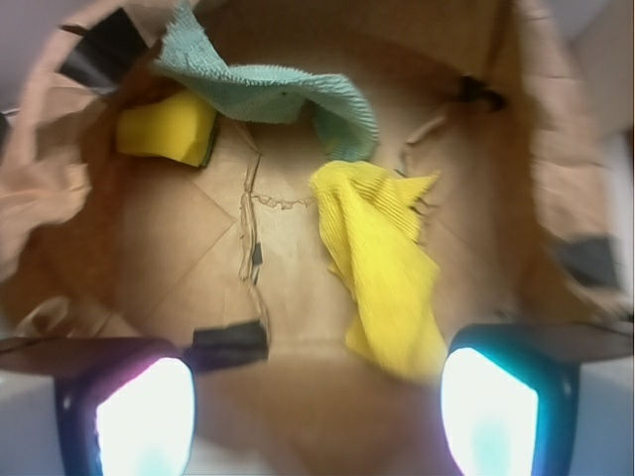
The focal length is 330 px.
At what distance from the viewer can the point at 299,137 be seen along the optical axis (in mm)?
206

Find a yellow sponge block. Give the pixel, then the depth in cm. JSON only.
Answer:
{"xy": [169, 127], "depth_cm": 18.2}

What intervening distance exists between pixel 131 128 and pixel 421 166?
17.1 centimetres

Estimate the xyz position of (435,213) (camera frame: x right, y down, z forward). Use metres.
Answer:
(0.081, -0.018, 0.198)

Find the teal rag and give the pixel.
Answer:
[278, 94]

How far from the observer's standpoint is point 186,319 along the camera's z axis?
190 mm

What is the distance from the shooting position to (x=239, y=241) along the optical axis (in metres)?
0.197

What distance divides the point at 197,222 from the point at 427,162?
14.5 cm

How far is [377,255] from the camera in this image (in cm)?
14.6

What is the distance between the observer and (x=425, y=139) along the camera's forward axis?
7.87 inches

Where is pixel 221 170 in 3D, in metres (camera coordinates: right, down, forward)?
(-0.049, -0.045, 0.202)

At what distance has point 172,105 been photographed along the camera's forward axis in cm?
18.1

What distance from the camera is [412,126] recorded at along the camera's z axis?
0.200 metres

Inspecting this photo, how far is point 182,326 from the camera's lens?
190 millimetres
